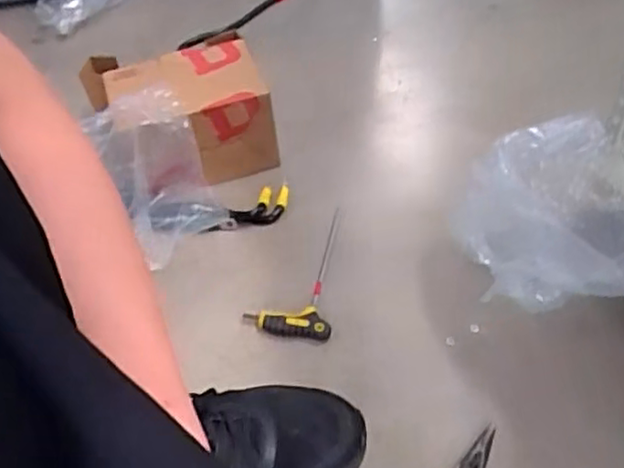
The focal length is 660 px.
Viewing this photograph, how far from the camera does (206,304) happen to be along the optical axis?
0.684 metres

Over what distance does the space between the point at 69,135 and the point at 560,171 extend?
1.530ft

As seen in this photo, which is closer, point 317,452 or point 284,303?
point 317,452

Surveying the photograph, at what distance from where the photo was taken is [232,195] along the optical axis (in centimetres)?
80.4

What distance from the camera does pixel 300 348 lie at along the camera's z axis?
65.0cm

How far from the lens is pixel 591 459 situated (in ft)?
1.785

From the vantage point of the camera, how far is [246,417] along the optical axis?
1.751ft

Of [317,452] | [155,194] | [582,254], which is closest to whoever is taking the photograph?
[317,452]

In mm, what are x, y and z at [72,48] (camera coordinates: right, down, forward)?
(-398, -308, 1104)

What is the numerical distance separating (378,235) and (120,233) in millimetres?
416

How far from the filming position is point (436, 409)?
596 mm

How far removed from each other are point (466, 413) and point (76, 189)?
15.62 inches

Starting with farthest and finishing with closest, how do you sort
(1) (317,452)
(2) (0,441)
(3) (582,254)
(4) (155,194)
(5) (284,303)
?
(4) (155,194), (5) (284,303), (3) (582,254), (1) (317,452), (2) (0,441)

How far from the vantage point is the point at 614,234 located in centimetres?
60.5

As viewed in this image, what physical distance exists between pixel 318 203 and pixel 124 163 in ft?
0.750

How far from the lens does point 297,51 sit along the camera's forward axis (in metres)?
0.964

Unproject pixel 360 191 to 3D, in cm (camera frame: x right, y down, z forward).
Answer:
(5.9, -5.2, 80.1)

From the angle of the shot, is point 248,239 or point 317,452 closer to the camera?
point 317,452

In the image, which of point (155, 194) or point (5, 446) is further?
point (155, 194)

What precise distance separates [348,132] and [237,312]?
0.331 m

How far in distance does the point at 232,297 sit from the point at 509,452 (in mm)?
309

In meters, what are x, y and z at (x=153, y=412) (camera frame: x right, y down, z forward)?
(-0.068, 0.077, 0.284)

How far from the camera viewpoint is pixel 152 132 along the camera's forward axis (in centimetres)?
66.3
